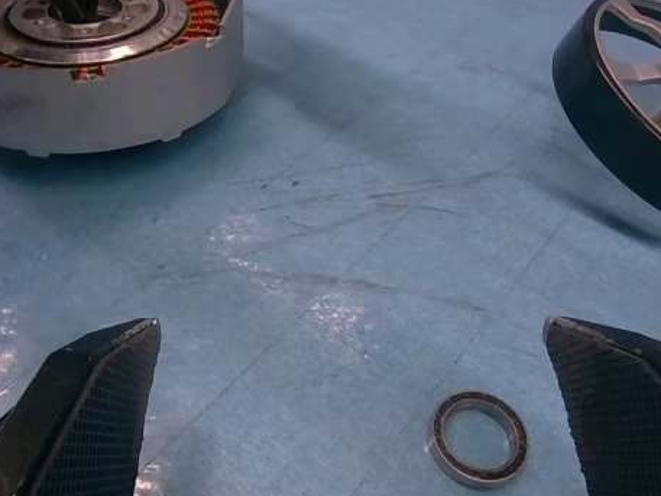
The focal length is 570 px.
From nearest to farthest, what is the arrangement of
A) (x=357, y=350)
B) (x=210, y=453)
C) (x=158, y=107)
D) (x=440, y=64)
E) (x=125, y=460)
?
(x=125, y=460) < (x=210, y=453) < (x=357, y=350) < (x=158, y=107) < (x=440, y=64)

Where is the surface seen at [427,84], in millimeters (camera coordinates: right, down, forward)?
(36, -61, 220)

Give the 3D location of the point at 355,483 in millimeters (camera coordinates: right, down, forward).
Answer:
(5, 50, 118)

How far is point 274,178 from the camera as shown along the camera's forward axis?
0.586 ft

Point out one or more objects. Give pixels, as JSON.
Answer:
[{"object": "tiny thin metal ring", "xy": [478, 438]}]

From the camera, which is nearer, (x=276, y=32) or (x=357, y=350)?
(x=357, y=350)

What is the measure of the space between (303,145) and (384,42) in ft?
0.251

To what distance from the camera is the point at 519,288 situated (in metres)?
0.158

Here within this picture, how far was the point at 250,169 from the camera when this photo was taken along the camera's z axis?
180 mm

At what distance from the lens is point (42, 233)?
6.09 inches

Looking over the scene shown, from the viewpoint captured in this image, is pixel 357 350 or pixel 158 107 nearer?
pixel 357 350

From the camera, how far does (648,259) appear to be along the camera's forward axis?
0.170 metres

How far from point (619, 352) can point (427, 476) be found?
0.055m

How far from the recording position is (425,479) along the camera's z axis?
121 mm

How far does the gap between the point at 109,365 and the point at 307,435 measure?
0.196 feet

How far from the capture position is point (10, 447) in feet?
0.195

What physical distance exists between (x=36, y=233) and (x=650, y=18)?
0.681ft

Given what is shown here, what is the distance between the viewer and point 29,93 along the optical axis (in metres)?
0.148
